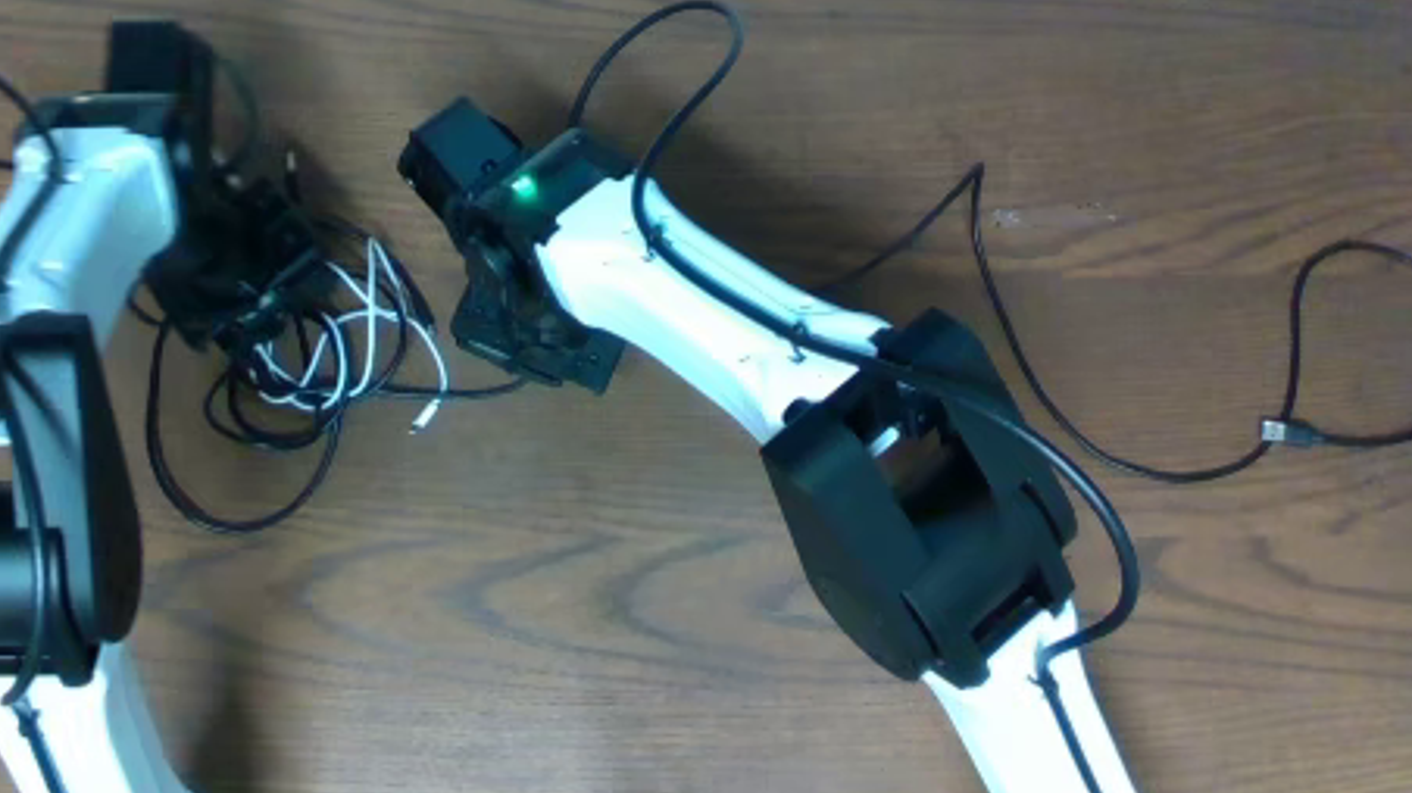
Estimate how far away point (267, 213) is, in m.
0.859
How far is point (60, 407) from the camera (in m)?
0.500
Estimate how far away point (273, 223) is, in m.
0.855
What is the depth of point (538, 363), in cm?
85.4
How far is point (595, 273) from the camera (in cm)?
64.6
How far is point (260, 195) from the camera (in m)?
0.863
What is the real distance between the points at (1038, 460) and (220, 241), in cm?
45.5
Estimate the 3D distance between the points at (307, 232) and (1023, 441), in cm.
44.8
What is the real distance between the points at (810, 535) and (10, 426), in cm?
30.2
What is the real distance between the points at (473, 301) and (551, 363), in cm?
6.1
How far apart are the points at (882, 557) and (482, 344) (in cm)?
37.2
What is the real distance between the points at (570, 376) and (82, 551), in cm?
39.8
